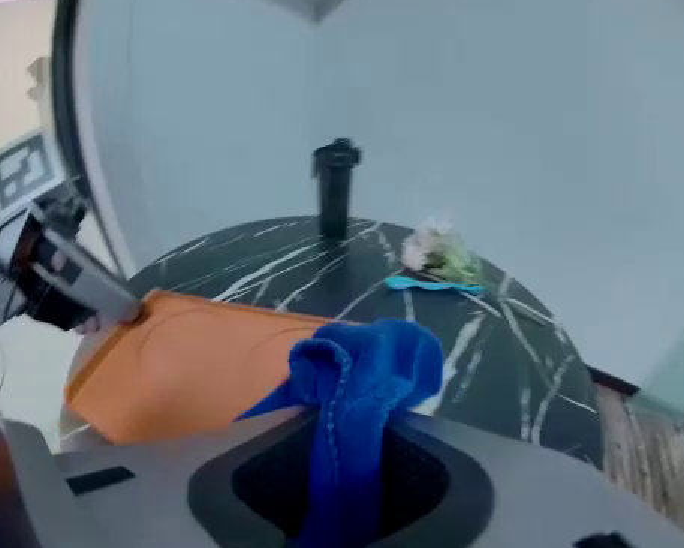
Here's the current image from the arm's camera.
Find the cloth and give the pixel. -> (353,369)
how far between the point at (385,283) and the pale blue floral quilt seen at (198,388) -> This photo doesn't show any pale blue floral quilt.
